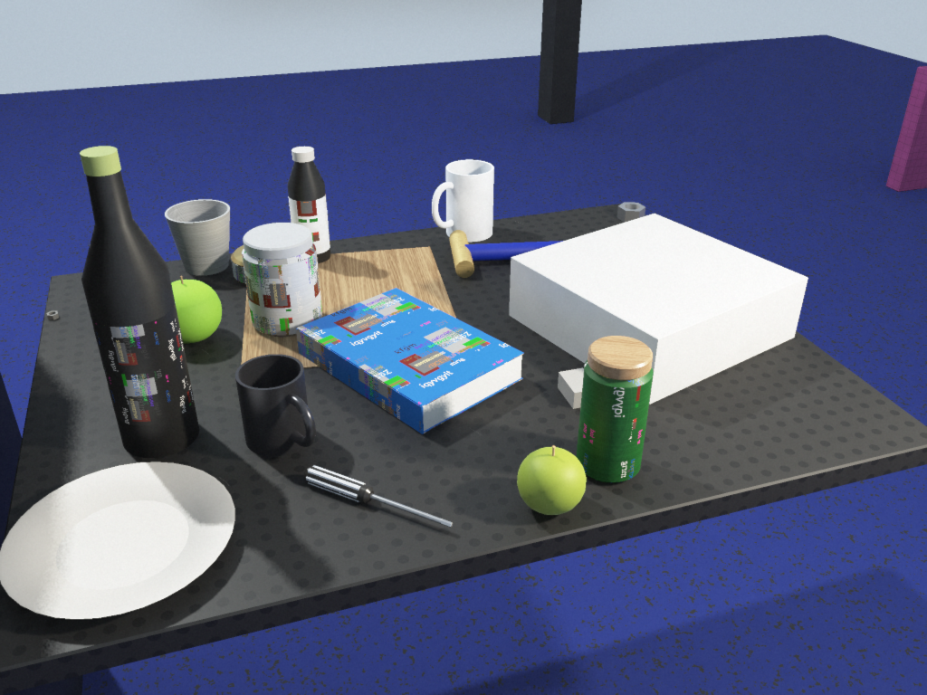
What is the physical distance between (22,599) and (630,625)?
1149mm

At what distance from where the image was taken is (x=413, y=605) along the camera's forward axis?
5.258 feet

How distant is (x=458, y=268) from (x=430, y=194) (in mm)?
2341

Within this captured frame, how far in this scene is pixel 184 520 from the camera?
2.513 feet

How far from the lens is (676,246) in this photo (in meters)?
1.092

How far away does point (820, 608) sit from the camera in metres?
1.599

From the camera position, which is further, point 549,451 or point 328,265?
point 328,265

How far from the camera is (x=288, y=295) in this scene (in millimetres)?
1021

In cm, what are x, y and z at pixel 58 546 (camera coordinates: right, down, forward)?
(-35.1, 17.2, 73.8)

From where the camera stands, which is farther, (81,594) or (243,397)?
(243,397)

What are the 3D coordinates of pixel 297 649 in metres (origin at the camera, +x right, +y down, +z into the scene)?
(-0.295, 0.537, 1.516)

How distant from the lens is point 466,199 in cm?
127.6

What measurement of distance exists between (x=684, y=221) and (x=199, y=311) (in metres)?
2.544

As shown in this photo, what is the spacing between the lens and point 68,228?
124.34 inches

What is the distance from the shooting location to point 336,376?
0.973 m

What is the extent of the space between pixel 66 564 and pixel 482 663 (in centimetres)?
93.0

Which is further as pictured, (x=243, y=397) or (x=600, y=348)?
(x=243, y=397)
